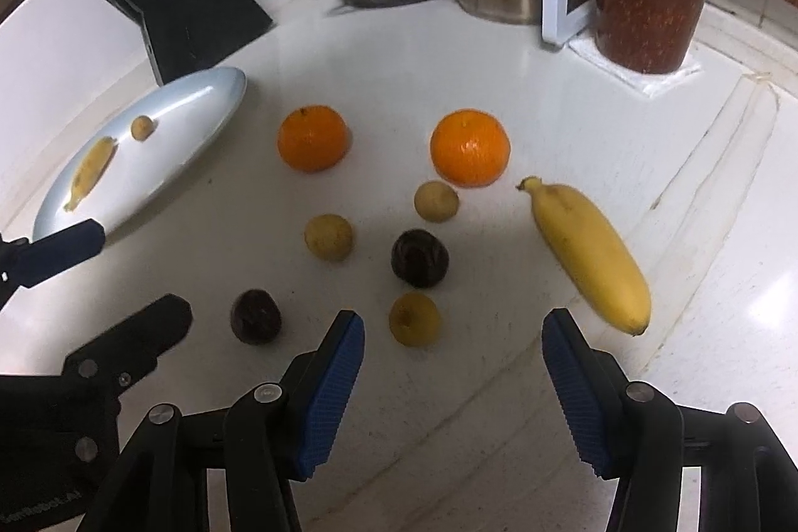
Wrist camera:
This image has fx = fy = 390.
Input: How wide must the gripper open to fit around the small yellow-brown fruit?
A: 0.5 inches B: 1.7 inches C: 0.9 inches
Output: C
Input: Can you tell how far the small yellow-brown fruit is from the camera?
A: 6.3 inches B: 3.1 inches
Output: A
